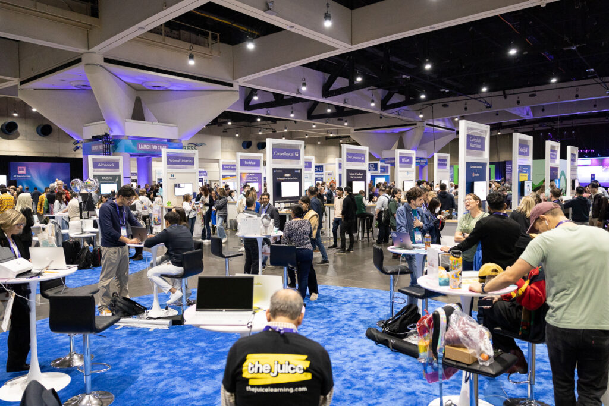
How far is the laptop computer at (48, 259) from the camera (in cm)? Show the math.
Endpoints: (30, 258), (65, 258)
Real span ~ 31.0 cm
Span in pixels = 65 - 30 = 35 px
Focal length ~ 400 px
Distance from the camera = focal length * real span / span in pixels = 400 * 31.0 / 35 = 354.3 cm
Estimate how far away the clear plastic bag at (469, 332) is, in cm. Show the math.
Endpoints: (447, 327), (494, 354)
Real span ~ 29.5 cm
Span in pixels = sqrt((494 - 447)**2 + (354 - 327)**2) = 54 px
Distance from the camera = focal length * real span / span in pixels = 400 * 29.5 / 54 = 218.5 cm
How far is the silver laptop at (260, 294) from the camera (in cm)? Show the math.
Endpoints: (235, 275), (281, 275)
Real span ~ 32.8 cm
Span in pixels = 281 - 235 = 46 px
Distance from the camera = focal length * real span / span in pixels = 400 * 32.8 / 46 = 285.2 cm
